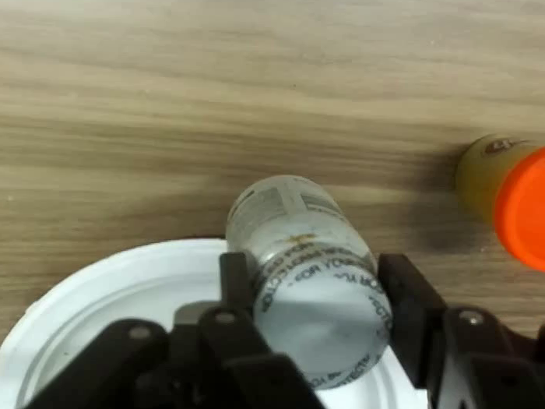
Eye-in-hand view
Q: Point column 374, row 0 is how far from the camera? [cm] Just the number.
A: 24.7
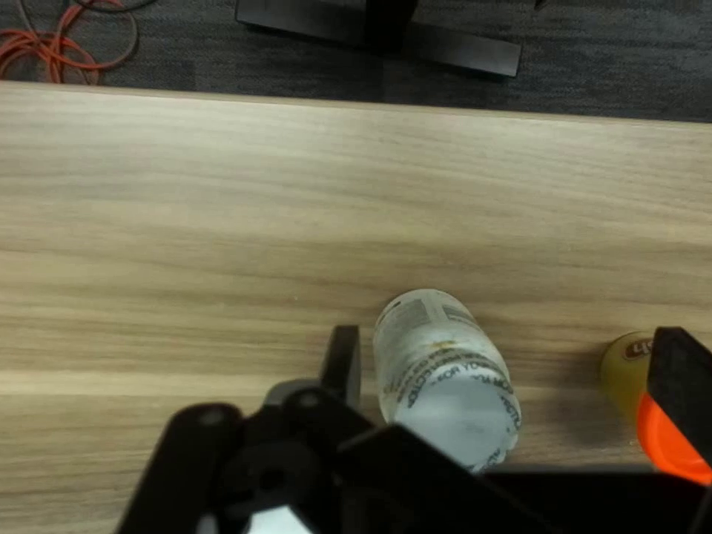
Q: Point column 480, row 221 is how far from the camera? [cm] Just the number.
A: 23.7
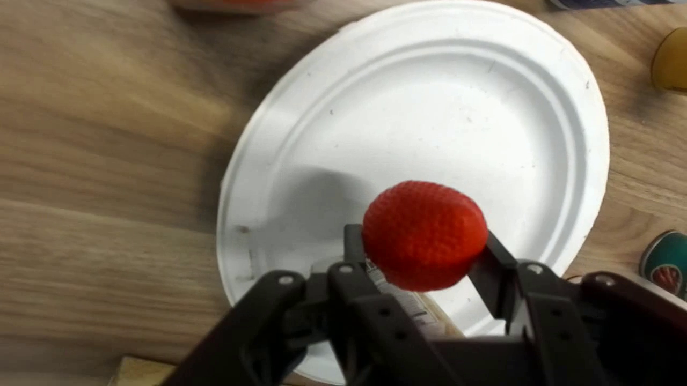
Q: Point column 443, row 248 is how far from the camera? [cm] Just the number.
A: 13.6
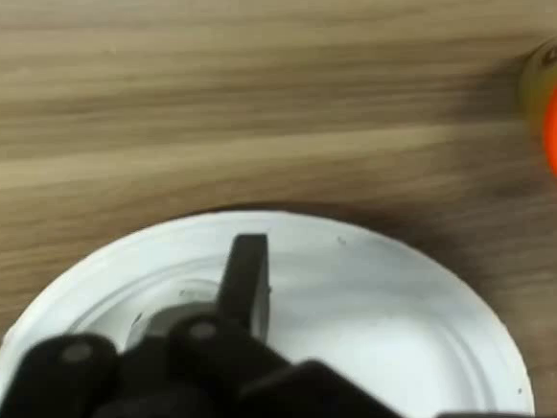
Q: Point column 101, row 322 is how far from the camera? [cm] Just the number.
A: 27.8
